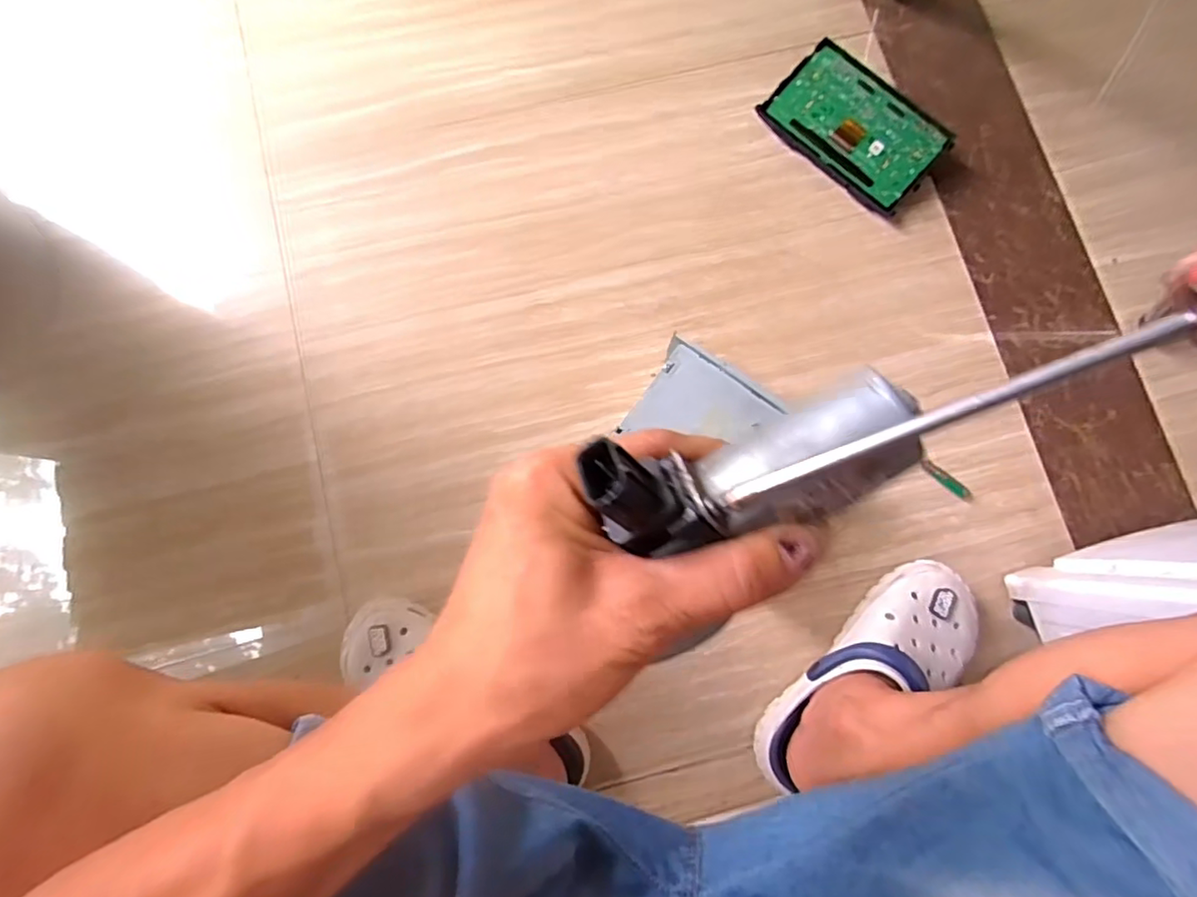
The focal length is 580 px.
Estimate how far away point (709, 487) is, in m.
0.161
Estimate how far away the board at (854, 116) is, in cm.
66.7
